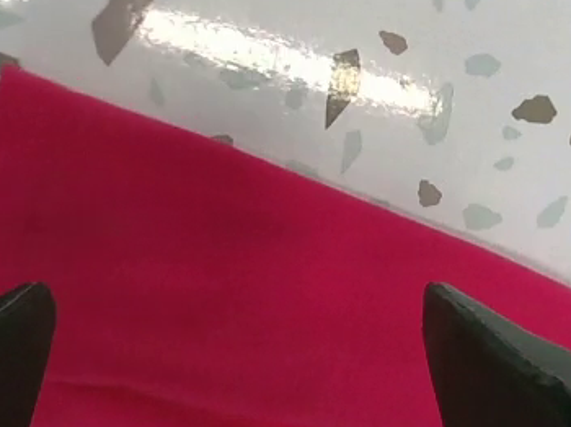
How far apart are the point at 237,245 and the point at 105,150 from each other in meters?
0.053

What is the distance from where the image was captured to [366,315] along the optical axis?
0.229m

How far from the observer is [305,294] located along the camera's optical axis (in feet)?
0.723

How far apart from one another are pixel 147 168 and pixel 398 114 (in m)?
0.088

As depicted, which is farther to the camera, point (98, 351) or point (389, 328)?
point (389, 328)

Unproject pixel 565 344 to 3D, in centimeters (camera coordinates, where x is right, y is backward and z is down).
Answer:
(11.1, -25.5, 5.2)

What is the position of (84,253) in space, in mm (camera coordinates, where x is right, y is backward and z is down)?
(-62, -195, 12)

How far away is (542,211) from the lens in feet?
0.815

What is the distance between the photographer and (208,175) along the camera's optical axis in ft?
0.663

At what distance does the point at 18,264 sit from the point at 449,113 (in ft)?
0.500

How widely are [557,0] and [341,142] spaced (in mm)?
96

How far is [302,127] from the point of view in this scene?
21.1cm

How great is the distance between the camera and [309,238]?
21.8cm

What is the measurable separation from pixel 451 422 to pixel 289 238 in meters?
0.098

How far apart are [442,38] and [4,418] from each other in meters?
0.176

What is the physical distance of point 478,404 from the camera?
112mm

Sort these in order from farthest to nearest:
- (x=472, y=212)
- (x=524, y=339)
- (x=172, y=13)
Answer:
(x=472, y=212)
(x=172, y=13)
(x=524, y=339)

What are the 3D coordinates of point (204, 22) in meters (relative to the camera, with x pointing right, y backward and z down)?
(-0.025, -0.193, -0.059)

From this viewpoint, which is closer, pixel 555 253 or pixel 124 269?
pixel 124 269

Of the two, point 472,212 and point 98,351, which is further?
point 472,212

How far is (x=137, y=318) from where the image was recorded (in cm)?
20.2

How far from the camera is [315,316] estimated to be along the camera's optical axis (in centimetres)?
22.2

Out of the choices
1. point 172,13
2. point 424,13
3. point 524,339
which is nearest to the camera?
point 524,339
